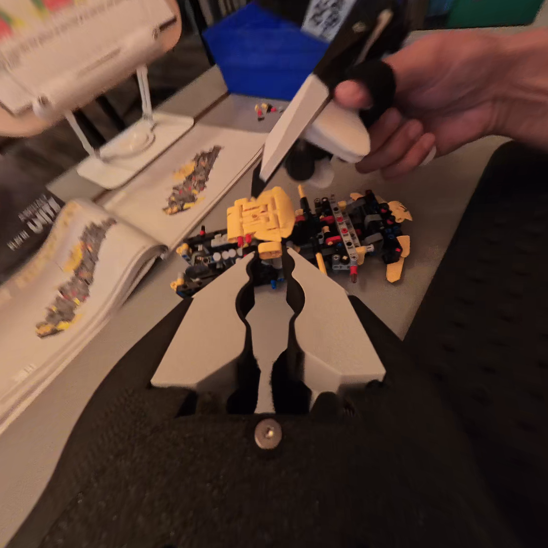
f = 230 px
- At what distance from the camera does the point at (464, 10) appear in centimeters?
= 48.1
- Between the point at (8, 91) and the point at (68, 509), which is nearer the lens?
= point at (68, 509)
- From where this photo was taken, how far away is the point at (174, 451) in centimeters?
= 4.7
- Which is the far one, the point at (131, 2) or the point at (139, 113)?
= point at (139, 113)
